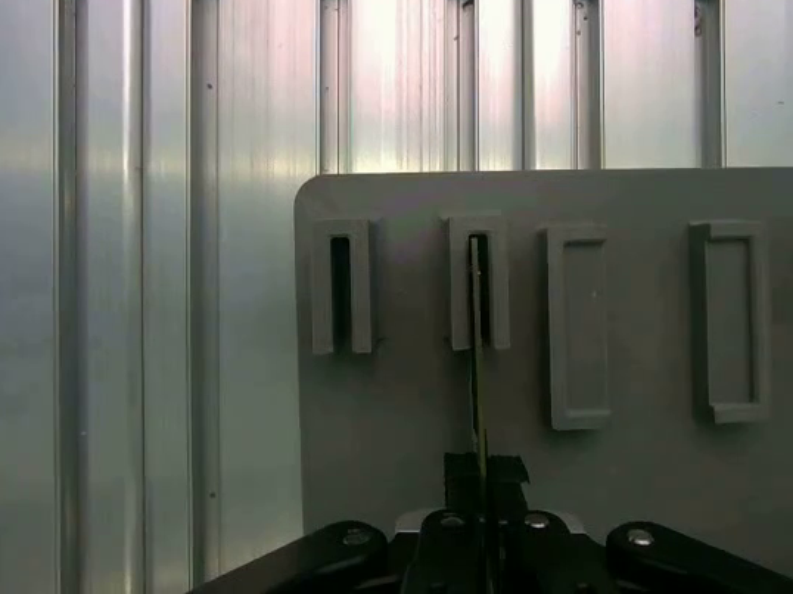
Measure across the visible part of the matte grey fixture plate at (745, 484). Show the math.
Actual size ≈ 11.0 cm
Edges: (604, 171), (604, 534)
Size in the image = 534 - 171 = 363 px
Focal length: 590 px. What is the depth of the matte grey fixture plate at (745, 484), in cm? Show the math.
Depth = focal length × actual size / size in the image = 590 × 11.0 / 363 = 17.9 cm
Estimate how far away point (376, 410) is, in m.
0.17
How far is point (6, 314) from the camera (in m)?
0.18
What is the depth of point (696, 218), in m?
0.18
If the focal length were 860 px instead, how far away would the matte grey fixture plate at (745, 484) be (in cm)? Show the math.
Depth = focal length × actual size / size in the image = 860 × 11.0 / 363 = 26.1 cm
